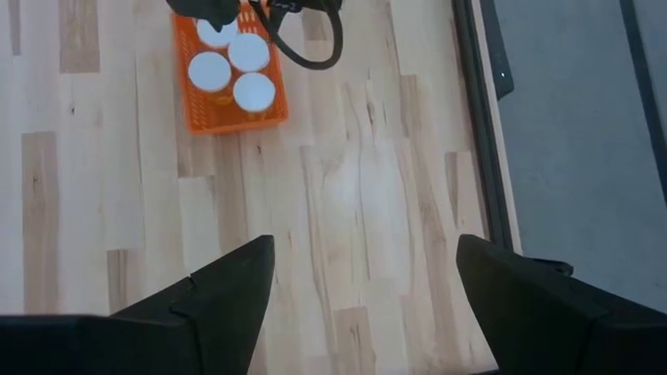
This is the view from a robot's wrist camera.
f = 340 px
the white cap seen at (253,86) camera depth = 38 cm
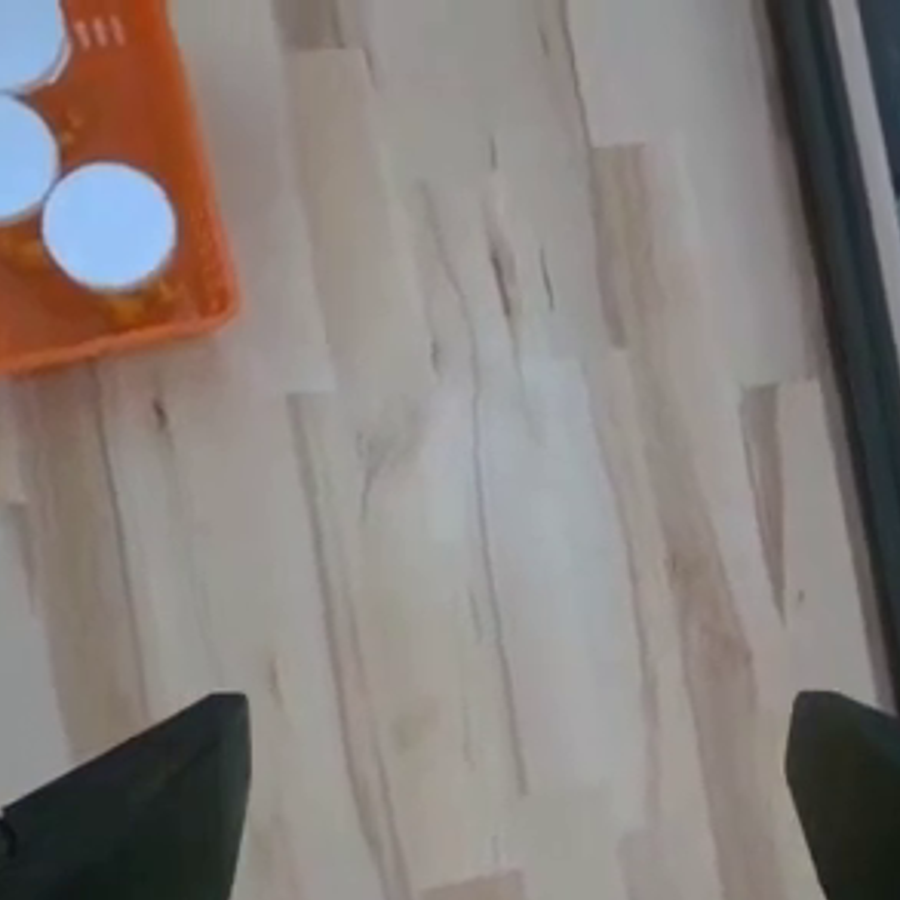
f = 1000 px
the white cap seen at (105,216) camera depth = 35 cm
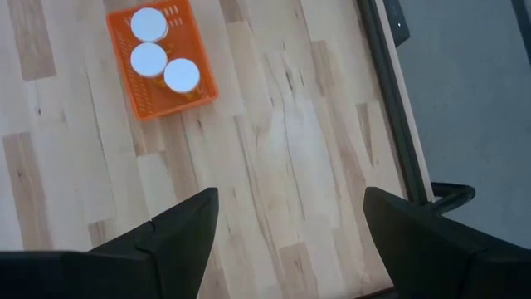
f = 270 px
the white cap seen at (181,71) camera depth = 35 cm
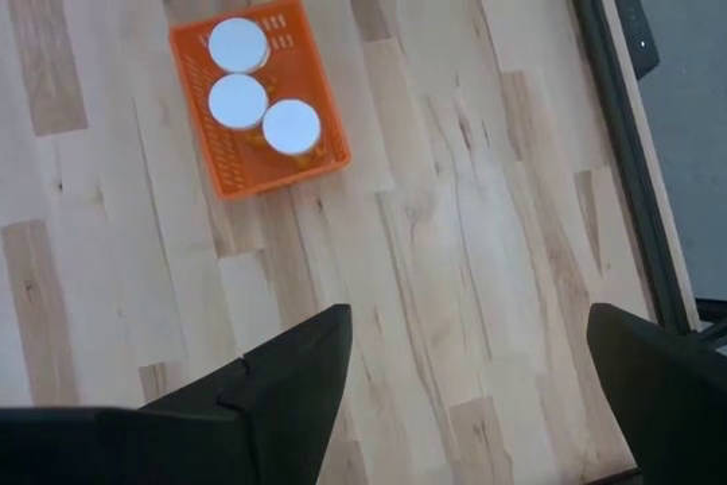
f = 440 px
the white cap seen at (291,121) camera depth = 35 cm
